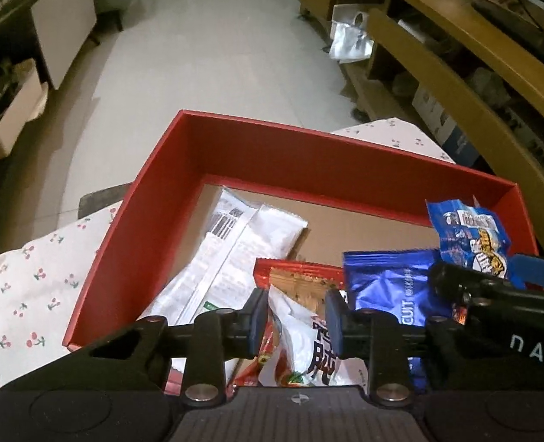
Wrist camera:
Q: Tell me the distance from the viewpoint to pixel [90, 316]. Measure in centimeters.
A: It's roughly 15.1 centimeters from the lens.
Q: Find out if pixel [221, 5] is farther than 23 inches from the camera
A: Yes
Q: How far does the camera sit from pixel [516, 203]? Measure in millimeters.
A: 206 millimeters or so.
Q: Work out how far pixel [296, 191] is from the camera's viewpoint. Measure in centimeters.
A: Around 27.8 centimeters.
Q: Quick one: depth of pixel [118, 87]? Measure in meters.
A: The depth is 0.895 meters.
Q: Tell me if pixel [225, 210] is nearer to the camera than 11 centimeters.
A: No
